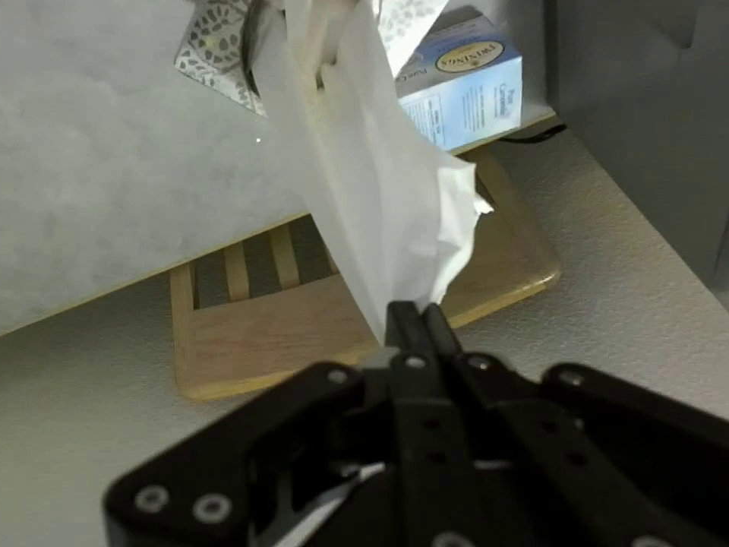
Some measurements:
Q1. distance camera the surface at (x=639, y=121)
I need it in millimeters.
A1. About 415mm.

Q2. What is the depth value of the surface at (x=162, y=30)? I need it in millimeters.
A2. About 442mm.

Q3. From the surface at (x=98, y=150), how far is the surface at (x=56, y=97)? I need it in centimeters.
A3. About 6.0cm.

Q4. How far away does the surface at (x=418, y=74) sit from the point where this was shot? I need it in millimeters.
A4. About 455mm.

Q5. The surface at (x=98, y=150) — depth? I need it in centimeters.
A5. About 50.9cm.

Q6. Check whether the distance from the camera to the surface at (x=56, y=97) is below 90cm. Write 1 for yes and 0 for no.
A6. 1

